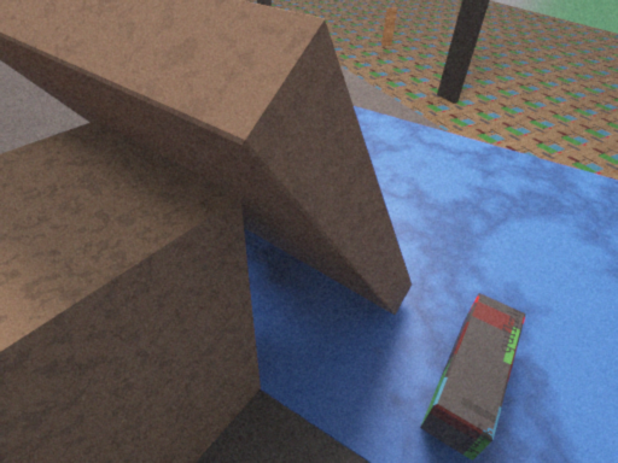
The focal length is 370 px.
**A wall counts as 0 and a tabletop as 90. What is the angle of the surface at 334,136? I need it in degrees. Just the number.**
0

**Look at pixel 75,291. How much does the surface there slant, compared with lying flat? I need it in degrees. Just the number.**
0

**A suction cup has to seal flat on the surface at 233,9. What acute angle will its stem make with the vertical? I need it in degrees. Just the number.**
35

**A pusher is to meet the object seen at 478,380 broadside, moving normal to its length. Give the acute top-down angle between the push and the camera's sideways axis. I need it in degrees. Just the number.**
31

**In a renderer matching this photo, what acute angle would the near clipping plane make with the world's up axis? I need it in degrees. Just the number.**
42

